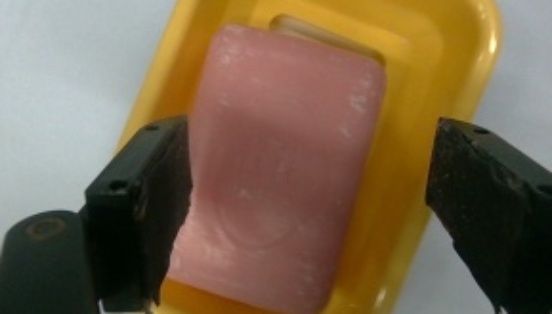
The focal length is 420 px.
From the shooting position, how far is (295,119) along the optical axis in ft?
0.375

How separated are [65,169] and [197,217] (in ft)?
0.243

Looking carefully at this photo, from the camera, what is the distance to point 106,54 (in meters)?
0.156

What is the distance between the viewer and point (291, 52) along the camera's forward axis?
0.114m

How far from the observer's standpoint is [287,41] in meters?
0.116

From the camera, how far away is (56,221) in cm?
6.9

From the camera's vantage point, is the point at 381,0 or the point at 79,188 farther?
the point at 79,188

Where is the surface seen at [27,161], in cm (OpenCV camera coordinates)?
(-9.7, 0.2, 16.0)

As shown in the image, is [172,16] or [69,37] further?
[69,37]

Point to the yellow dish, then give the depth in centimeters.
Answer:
(447, 14), 12.5 centimeters

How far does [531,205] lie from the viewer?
0.066m

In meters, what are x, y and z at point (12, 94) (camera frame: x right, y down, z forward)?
(-0.103, -0.024, 0.158)

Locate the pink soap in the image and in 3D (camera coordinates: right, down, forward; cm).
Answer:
(279, 177), at (0.1, 0.5, 11.5)

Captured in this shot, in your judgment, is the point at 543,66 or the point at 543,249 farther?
the point at 543,66

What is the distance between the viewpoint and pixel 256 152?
0.378ft

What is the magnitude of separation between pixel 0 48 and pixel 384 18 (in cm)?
14.6

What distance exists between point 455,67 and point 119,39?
120mm

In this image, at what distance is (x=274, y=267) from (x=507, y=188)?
0.217ft

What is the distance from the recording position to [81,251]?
0.062 m
